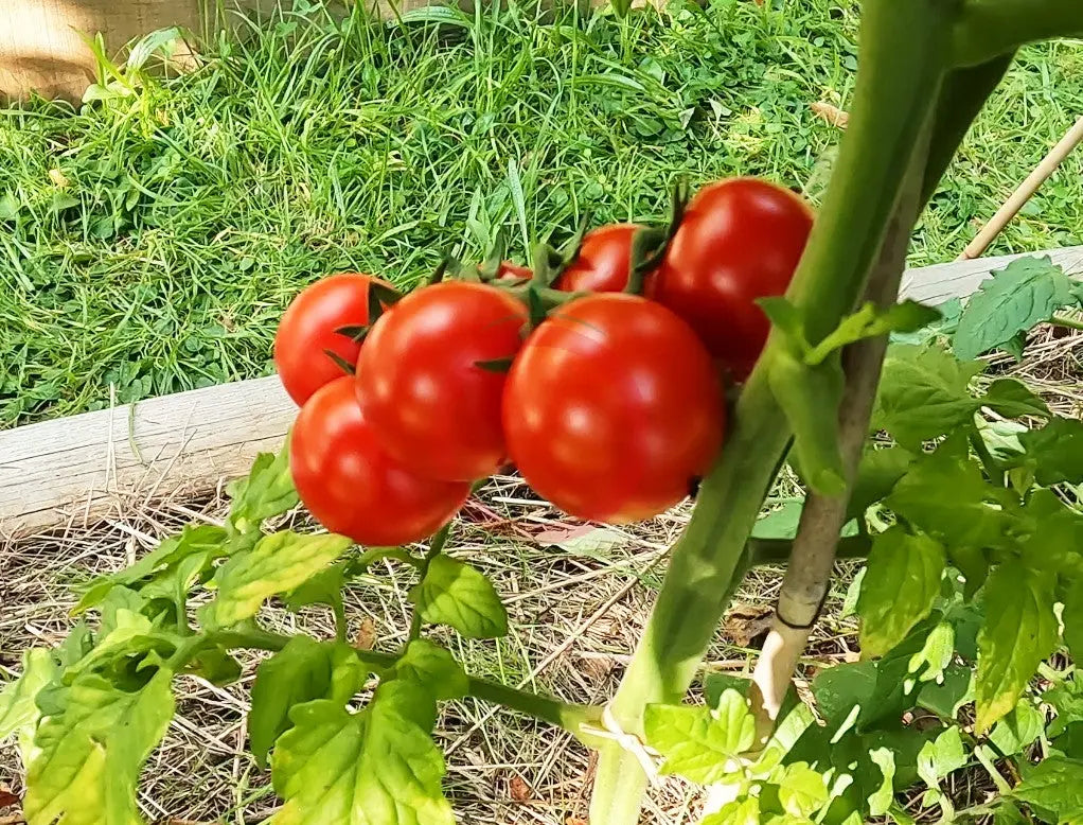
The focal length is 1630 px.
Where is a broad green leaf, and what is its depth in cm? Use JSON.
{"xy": [360, 764], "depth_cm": 36.0}
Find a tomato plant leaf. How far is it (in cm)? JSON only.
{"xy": [1012, 636], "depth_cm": 35.3}
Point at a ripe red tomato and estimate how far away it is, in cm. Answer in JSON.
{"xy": [611, 407], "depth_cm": 32.9}
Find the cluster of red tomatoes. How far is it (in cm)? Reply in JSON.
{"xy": [539, 378], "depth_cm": 32.9}
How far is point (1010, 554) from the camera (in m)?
0.36
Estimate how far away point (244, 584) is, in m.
0.39
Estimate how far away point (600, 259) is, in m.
0.37
